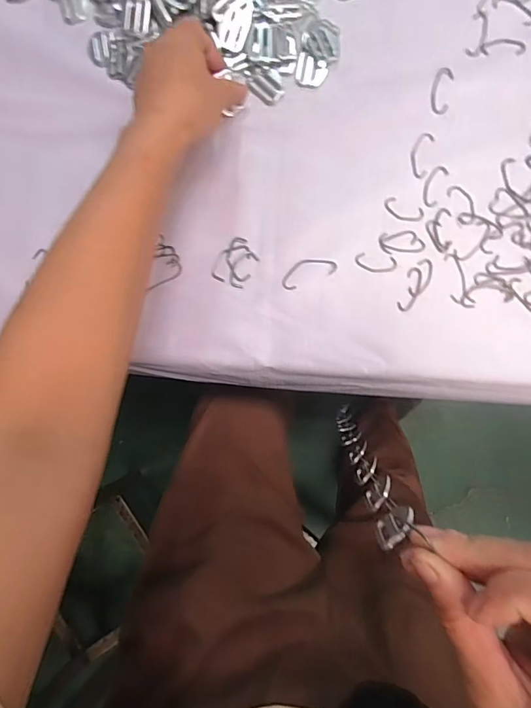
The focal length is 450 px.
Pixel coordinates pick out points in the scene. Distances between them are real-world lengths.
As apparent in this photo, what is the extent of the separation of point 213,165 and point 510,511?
108.6 cm

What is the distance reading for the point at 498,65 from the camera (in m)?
0.367

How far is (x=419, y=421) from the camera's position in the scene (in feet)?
3.561

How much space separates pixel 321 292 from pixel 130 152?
6.88 inches

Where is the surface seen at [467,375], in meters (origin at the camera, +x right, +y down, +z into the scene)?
(0.161, 0.017, 0.356)

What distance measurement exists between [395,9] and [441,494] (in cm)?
100.8

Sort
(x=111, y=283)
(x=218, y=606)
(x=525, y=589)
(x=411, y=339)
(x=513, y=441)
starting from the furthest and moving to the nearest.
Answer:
(x=513, y=441), (x=218, y=606), (x=411, y=339), (x=111, y=283), (x=525, y=589)

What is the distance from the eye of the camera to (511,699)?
0.564ft

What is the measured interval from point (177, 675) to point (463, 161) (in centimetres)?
49.1

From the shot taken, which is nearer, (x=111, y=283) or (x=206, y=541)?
(x=111, y=283)

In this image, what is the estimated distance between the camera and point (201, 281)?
37.7 centimetres

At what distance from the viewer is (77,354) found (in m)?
0.241

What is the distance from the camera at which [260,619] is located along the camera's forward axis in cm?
40.2

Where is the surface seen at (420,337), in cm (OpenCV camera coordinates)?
(12.4, -1.3, 35.8)

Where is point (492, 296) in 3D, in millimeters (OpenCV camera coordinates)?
(179, -46, 355)

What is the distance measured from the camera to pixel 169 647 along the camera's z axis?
0.389 m

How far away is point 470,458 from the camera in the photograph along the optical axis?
1098 millimetres

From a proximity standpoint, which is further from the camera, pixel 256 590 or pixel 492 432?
pixel 492 432

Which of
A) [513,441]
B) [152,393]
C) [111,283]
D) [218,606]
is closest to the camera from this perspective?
[111,283]

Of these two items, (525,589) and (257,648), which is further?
(257,648)

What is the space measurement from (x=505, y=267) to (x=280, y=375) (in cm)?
19.9

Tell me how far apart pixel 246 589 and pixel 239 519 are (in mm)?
61

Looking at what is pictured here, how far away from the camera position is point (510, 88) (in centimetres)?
36.6
